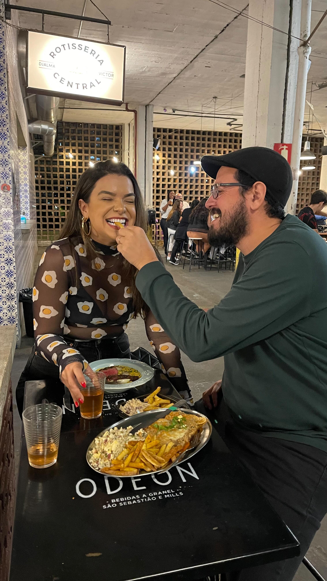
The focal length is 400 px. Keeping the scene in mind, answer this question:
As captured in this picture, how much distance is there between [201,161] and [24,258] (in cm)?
422

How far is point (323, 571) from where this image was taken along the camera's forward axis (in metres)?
1.55

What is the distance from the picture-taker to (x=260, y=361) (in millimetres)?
1162

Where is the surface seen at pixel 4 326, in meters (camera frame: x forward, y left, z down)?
(1.44, 0.57, 0.13)

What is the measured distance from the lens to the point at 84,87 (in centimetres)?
420

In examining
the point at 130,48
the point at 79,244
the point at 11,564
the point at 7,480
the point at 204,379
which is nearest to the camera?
the point at 11,564

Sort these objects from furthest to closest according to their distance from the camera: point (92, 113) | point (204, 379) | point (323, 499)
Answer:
point (92, 113)
point (204, 379)
point (323, 499)

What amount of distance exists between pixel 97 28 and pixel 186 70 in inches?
85.9

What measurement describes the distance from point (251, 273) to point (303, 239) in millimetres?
172

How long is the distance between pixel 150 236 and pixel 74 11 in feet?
10.6

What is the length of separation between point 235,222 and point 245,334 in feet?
1.33

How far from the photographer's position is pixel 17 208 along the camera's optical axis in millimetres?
4508

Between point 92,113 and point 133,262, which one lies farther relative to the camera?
point 92,113

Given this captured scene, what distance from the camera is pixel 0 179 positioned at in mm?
3596

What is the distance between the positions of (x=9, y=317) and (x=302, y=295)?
321 cm

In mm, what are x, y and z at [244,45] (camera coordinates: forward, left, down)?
(6262, -1269, -3849)

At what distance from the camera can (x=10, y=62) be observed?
168 inches

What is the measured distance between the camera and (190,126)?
12.3 m

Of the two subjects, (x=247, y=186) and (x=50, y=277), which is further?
(x=50, y=277)

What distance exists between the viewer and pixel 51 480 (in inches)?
33.4

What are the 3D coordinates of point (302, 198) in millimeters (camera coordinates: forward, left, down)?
(13945, -4870, -3214)

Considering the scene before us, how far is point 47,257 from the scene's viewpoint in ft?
5.25

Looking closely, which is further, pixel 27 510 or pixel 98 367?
pixel 98 367
